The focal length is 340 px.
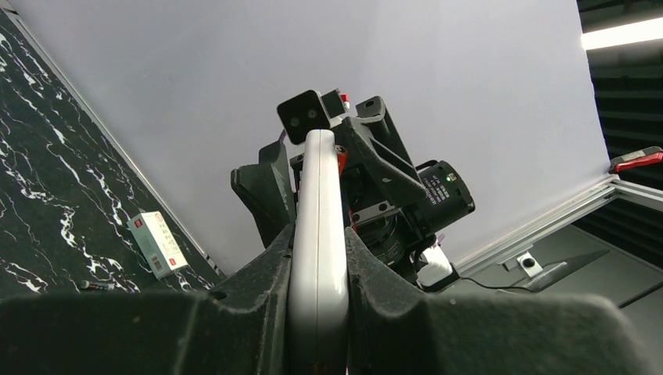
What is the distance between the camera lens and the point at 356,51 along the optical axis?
0.70 m

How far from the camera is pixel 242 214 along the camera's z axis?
0.80 metres

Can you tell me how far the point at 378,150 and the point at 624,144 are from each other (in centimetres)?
311.9

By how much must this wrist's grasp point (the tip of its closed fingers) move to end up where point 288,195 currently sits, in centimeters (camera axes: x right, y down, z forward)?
(-2.3, -1.4, 8.3)

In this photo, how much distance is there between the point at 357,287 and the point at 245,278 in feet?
0.10

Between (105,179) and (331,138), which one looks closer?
(331,138)

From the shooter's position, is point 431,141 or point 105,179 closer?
point 105,179

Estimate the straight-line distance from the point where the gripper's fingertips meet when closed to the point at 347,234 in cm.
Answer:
2.3

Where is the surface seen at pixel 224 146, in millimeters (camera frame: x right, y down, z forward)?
(-222, -98, 744)

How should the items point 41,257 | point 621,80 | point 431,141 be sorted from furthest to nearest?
point 621,80 → point 431,141 → point 41,257

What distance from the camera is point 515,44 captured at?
705 mm

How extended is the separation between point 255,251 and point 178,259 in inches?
9.90

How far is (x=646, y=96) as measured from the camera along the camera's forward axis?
2106 mm

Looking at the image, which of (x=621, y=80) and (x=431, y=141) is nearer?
(x=431, y=141)

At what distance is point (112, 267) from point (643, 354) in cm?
58.3

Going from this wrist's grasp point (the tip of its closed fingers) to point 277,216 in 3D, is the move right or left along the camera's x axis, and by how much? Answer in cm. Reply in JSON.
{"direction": "left", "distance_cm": 2.6}

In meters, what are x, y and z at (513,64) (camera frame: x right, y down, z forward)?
(0.403, -0.271, 0.719)

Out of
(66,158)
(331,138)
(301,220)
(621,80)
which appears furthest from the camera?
(621,80)

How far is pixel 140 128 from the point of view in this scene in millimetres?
724

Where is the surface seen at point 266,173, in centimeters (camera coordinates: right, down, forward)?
(-3.7, -1.1, 21.2)

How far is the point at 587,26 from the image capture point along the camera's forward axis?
6.947ft

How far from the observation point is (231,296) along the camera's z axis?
74mm

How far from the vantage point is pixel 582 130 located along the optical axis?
2.577 feet

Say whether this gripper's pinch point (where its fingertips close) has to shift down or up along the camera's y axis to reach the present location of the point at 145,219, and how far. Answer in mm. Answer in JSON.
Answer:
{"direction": "down", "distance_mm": 31}

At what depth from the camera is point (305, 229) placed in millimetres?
109

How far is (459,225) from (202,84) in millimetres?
684

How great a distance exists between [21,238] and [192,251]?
1.137ft
